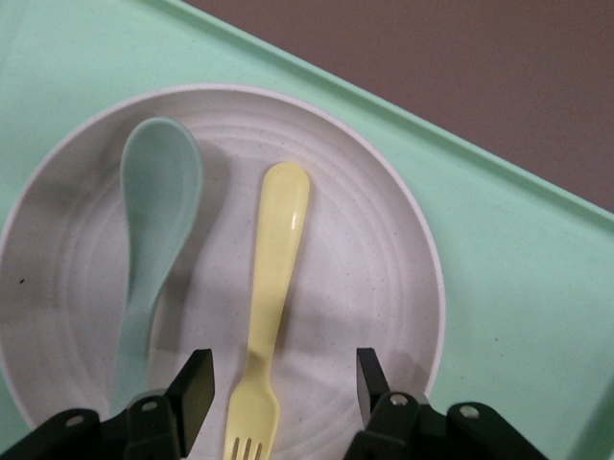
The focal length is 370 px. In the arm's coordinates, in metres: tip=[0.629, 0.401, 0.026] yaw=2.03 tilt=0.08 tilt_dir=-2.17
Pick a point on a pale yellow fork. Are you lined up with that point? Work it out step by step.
Pale yellow fork: pixel (273, 288)
Spot straight below the gripper: (289, 349)
Offset right in the picture ≈ -0.006 m
Offset up in the picture ≈ 0.032 m
Picture right, in the arm's axes = (cos(yaw), sin(yaw)) = (cos(2.03), sin(2.03)) = (-0.443, 0.896)
Picture up, in the arm's axes = (-sin(yaw), cos(yaw)) = (-0.896, -0.443)
Move = offset right × picture right + offset up × picture up = -0.006 × (-0.443, 0.896) + 0.032 × (-0.896, -0.443) = (-0.026, -0.020) m
Goal = tip + move = (0.629, 0.401) + (-0.026, -0.020) = (0.603, 0.381) m
Length of the move = √((-0.026)² + (-0.020)²) = 0.033 m
Lined up (within 0.02 m)? 0.033 ≥ 0.02, so no
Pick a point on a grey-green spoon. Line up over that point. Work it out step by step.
Grey-green spoon: pixel (154, 212)
Spot straight below the gripper: (289, 349)
Offset right in the picture ≈ -0.058 m
Offset up in the picture ≈ 0.069 m
Picture right, in the arm's axes = (cos(yaw), sin(yaw)) = (cos(2.03), sin(2.03)) = (-0.443, 0.896)
Picture up, in the arm's axes = (-sin(yaw), cos(yaw)) = (-0.896, -0.443)
Move = offset right × picture right + offset up × picture up = -0.058 × (-0.443, 0.896) + 0.069 × (-0.896, -0.443) = (-0.036, -0.083) m
Goal = tip + move = (0.629, 0.401) + (-0.036, -0.083) = (0.593, 0.318) m
Length of the move = √((-0.036)² + (-0.083)²) = 0.090 m
Lined up to begin with (within 0.02 m)? 0.090 ≥ 0.02, so no
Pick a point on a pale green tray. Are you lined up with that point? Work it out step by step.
Pale green tray: pixel (518, 249)
Spot straight below the gripper: (289, 349)
Offset right in the picture ≈ 0.113 m
Offset up in the picture ≈ 0.049 m
Picture right, in the arm's axes = (cos(yaw), sin(yaw)) = (cos(2.03), sin(2.03)) = (-0.443, 0.896)
Picture up, in the arm's axes = (-sin(yaw), cos(yaw)) = (-0.896, -0.443)
Move = offset right × picture right + offset up × picture up = 0.113 × (-0.443, 0.896) + 0.049 × (-0.896, -0.443) = (-0.094, 0.080) m
Goal = tip + move = (0.629, 0.401) + (-0.094, 0.080) = (0.535, 0.481) m
Length of the move = √((-0.094)² + 0.080²) = 0.123 m
Lined up (within 0.02 m)? 0.123 ≥ 0.02, so no
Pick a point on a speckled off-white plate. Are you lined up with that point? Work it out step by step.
Speckled off-white plate: pixel (374, 249)
Spot straight below the gripper: (289, 349)
Offset right in the picture ≈ 0.043 m
Offset up in the picture ≈ 0.050 m
Picture right, in the arm's axes = (cos(yaw), sin(yaw)) = (cos(2.03), sin(2.03)) = (-0.443, 0.896)
Picture up, in the arm's axes = (-sin(yaw), cos(yaw)) = (-0.896, -0.443)
Move = offset right × picture right + offset up × picture up = 0.043 × (-0.443, 0.896) + 0.050 × (-0.896, -0.443) = (-0.064, 0.016) m
Goal = tip + move = (0.629, 0.401) + (-0.064, 0.016) = (0.565, 0.417) m
Length of the move = √((-0.064)² + 0.016²) = 0.066 m
Lined up (within 0.02 m)? 0.066 ≥ 0.02, so no
